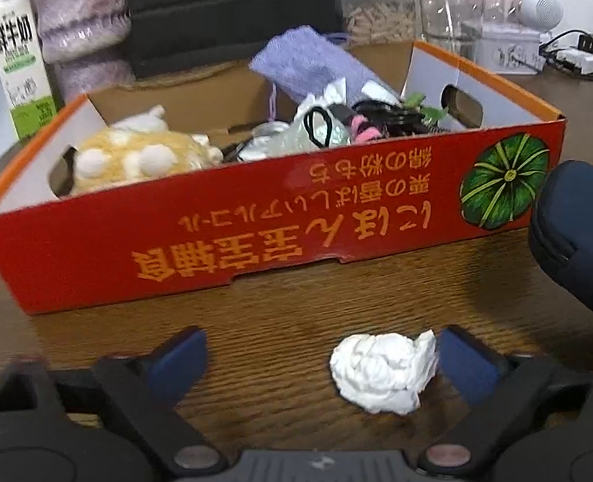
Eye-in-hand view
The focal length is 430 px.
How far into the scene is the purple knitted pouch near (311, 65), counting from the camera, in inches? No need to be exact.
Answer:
Depth: 13 in.
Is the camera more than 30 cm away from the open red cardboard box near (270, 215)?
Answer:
nope
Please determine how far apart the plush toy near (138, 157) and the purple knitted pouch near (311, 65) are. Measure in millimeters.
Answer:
~153 mm
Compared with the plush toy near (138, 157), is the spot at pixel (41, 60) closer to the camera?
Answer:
nope
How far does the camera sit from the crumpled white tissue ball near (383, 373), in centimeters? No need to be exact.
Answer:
15 cm from the camera.
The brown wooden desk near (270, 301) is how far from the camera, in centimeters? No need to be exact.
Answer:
It's about 22 cm away.
